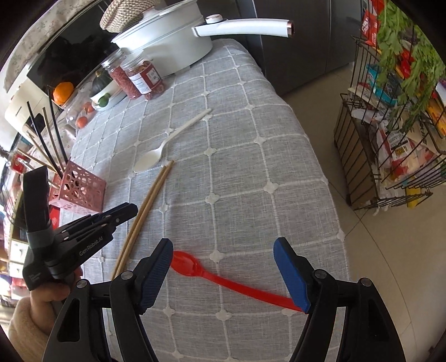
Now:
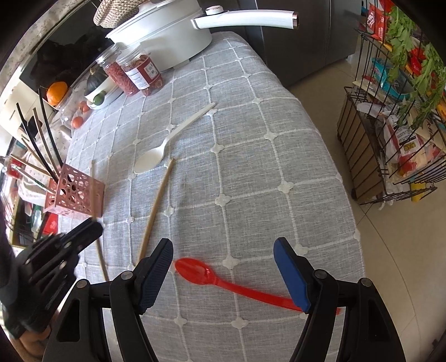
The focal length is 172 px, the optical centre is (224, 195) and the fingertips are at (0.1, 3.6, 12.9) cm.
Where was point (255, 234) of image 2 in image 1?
[241, 230]
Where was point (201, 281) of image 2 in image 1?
[189, 273]
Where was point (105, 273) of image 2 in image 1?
[102, 265]
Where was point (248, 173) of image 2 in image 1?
[237, 174]
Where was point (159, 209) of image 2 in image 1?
[154, 205]
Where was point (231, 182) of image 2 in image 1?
[221, 183]
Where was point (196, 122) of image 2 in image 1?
[192, 127]
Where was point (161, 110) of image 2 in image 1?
[161, 115]
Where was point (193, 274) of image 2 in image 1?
[182, 267]
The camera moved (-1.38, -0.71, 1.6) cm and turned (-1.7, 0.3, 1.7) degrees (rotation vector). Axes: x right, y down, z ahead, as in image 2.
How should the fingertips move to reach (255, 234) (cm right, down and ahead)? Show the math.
Match in image 1: (241, 230)
Lens distortion: too large to triangulate
Estimated depth ≈ 17.3 cm
Right of the camera ≈ 3.3 cm
Down from the camera ≈ 4.0 cm
Offset = (right, down, depth) - fingertips = (3.3, 4.0, 17.3) - (0.1, 3.6, 12.9) = (3.2, 0.4, 4.4) cm
Between the fingers? no
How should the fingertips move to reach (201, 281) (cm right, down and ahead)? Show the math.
Match in image 1: (189, 273)
Lens distortion: too large to triangulate
Estimated depth ≈ 16.6 cm
Right of the camera ≈ -2.5 cm
Down from the camera ≈ 9.2 cm
Offset = (right, down, depth) - fingertips = (-2.5, 9.2, 16.6) - (0.1, 3.6, 12.9) = (-2.6, 5.6, 3.7) cm
Between the fingers? no
